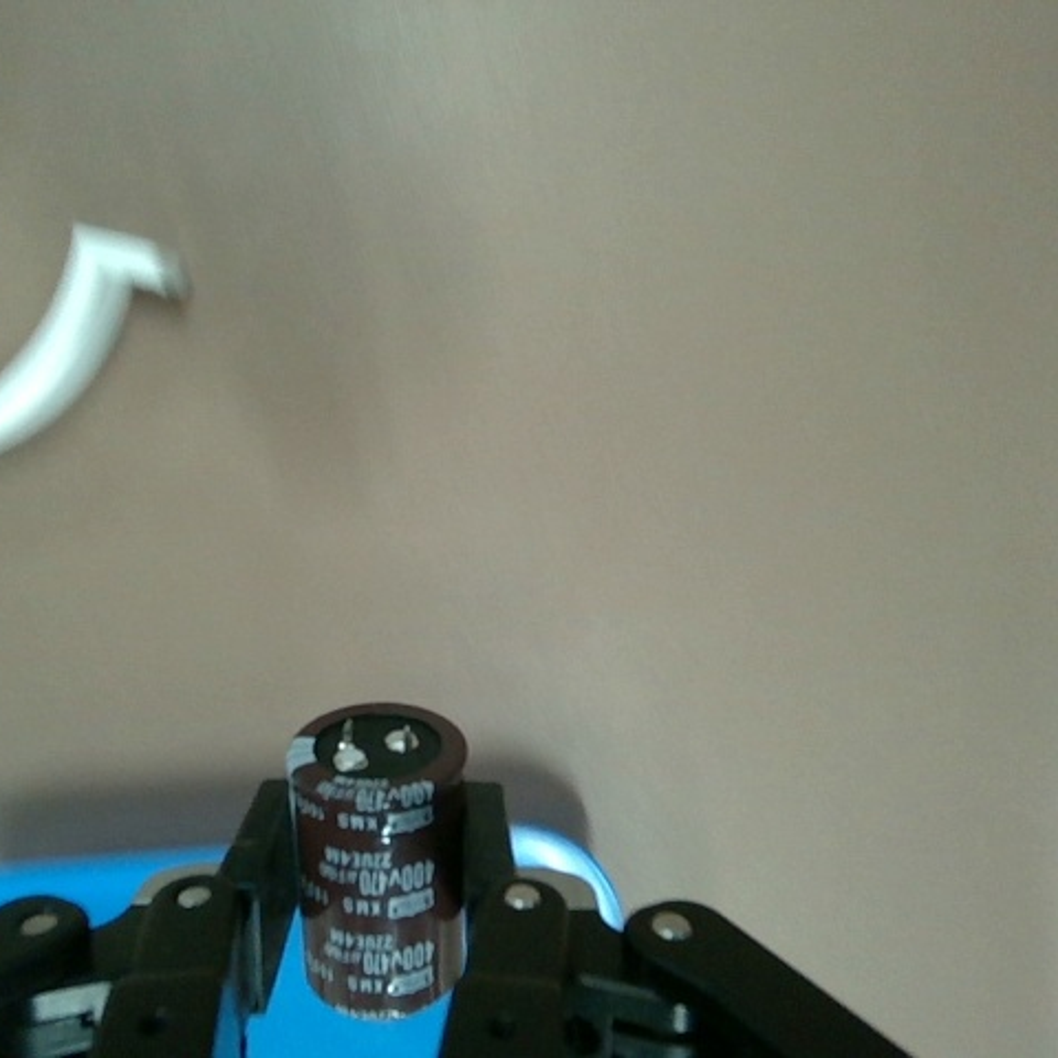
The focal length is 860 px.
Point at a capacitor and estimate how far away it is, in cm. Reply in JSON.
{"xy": [378, 876], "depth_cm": 13.3}
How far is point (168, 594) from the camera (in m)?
0.302
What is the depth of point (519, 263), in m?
0.281
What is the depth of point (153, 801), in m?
0.318
